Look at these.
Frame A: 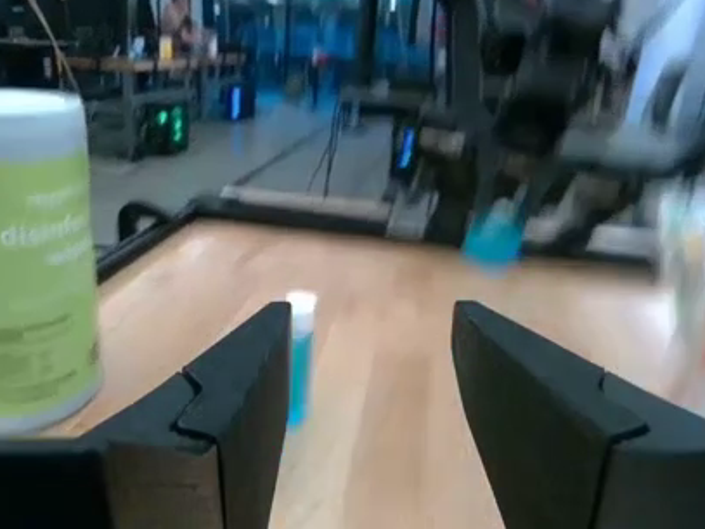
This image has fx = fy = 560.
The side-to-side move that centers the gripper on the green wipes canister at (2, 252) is 20.1 cm left.
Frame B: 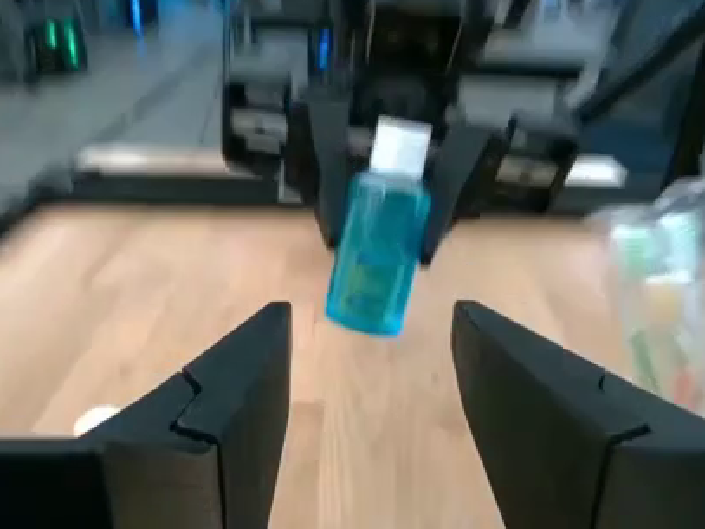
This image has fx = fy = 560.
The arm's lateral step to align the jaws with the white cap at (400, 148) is 2.4 cm right.
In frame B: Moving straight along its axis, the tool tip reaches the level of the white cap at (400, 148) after 13.2 cm.
